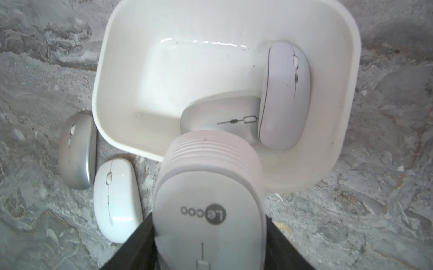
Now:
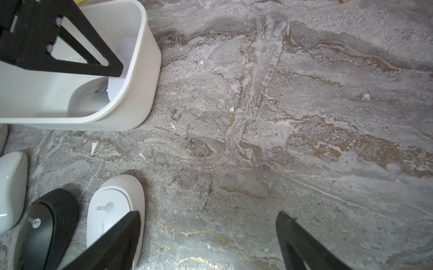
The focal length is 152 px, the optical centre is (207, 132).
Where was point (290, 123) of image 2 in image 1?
out of view
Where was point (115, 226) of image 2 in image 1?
on the gripper
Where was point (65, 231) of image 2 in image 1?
moved
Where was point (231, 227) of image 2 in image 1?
out of view
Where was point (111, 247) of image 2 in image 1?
on the gripper
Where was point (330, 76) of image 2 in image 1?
out of view
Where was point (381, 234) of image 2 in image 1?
out of view
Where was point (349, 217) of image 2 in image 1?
out of view
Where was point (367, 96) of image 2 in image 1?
out of view
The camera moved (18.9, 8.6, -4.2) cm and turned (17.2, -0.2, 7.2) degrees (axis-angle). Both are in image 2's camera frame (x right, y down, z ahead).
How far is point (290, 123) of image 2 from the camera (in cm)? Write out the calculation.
In image 1: out of view, so can't triangulate
Depth ≈ 17.3 cm
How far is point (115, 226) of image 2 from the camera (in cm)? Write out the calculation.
In image 1: it moves with the camera, so can't triangulate
Depth ≈ 7.8 cm
